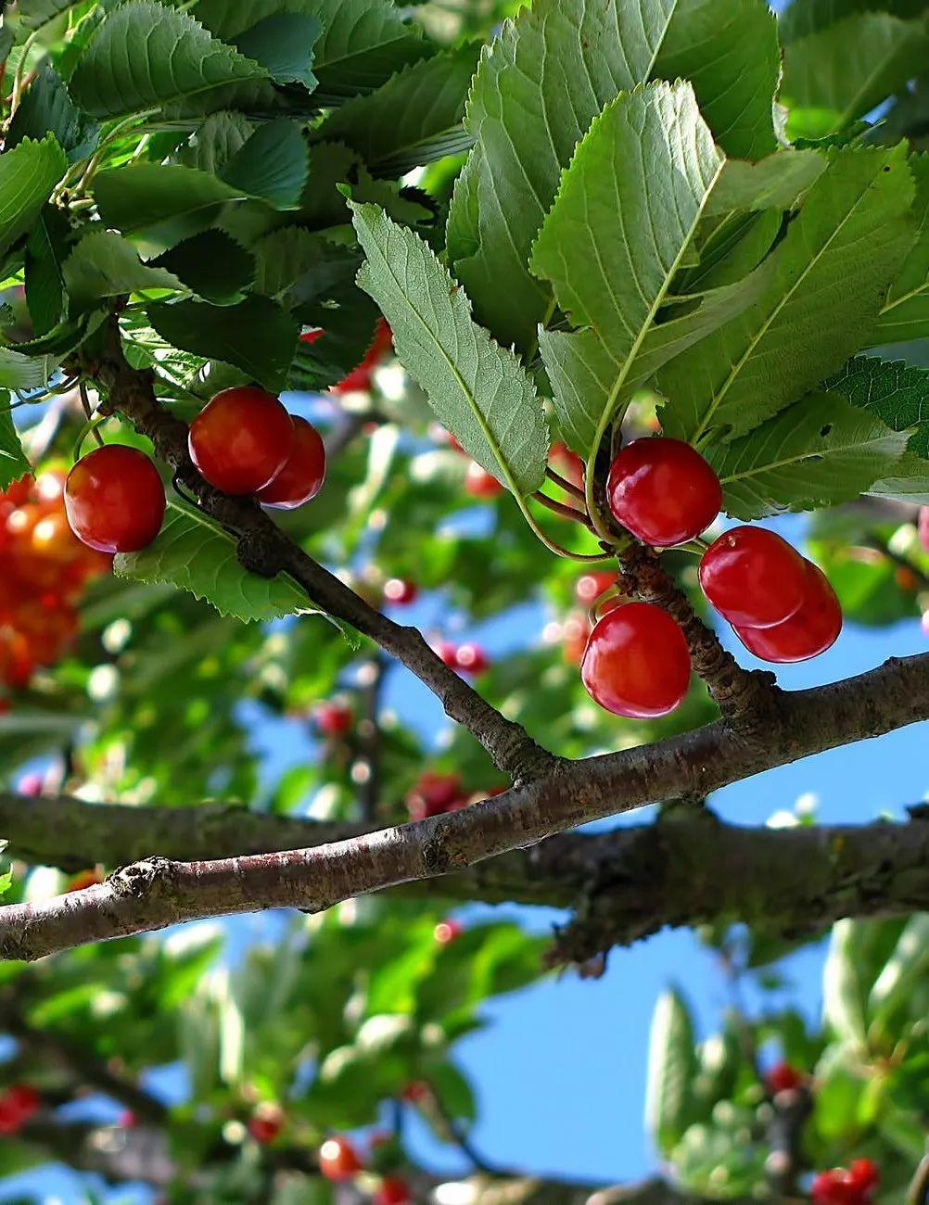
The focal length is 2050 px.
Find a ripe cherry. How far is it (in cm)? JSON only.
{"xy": [663, 490], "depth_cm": 36.0}
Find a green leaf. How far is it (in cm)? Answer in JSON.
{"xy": [622, 260], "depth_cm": 35.0}
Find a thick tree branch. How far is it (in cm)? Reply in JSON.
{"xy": [305, 569], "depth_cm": 41.4}
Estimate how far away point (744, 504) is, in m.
0.393
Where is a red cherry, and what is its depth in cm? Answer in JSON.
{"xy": [636, 662], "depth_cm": 37.1}
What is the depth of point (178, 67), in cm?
41.2
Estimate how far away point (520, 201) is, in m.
0.367
